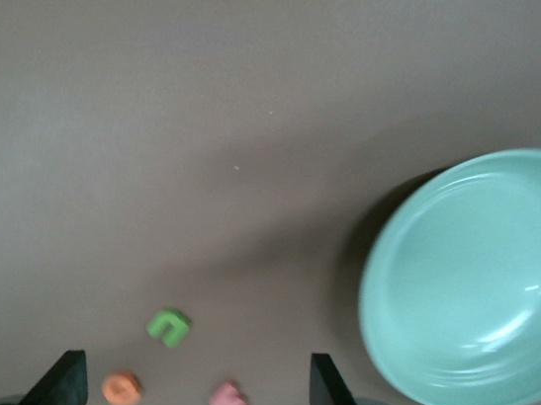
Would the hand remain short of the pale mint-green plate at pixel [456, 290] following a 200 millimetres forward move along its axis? No.
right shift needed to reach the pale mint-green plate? Yes.
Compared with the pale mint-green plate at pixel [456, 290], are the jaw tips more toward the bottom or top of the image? Bottom.
